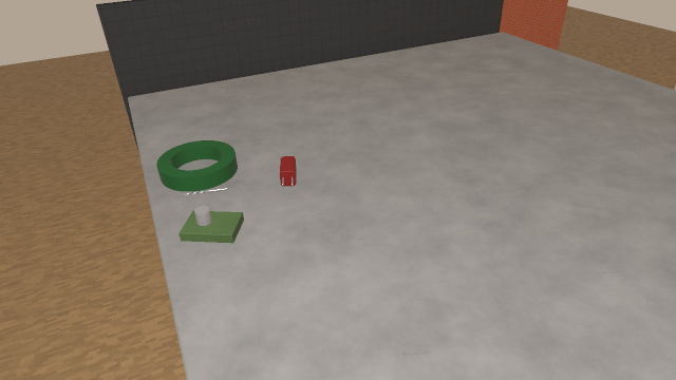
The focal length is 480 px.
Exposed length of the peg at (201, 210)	18 millimeters
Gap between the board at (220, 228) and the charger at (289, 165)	75 millimeters
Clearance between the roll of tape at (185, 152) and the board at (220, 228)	68 millimeters
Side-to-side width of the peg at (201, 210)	18 millimeters
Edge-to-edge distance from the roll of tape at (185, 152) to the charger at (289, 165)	70 millimeters
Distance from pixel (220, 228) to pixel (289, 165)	151 millimeters
